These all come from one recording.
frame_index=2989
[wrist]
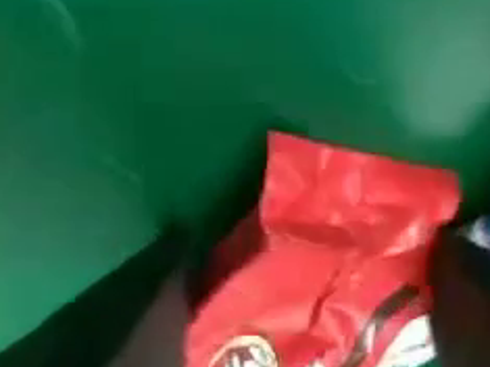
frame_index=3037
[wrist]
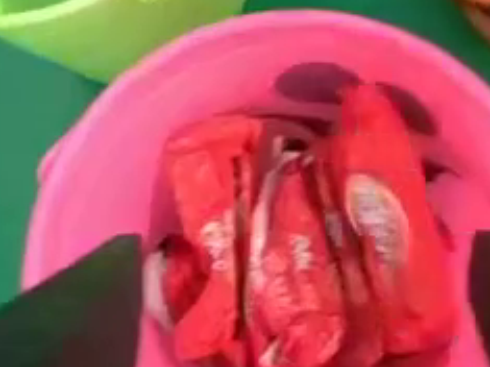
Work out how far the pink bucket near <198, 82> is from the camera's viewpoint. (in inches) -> ~8.5 in
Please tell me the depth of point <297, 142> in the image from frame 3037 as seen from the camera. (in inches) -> ~9.7 in
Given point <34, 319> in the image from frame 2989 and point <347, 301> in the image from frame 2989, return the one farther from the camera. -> point <34, 319> in the image from frame 2989
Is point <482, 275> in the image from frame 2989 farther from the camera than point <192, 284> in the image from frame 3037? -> no
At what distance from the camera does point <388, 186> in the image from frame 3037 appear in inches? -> ~8.8 in
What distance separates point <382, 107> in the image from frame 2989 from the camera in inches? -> ~3.8 in
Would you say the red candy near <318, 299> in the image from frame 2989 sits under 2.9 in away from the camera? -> no
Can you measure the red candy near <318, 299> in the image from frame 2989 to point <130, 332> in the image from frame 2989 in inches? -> ~1.7 in
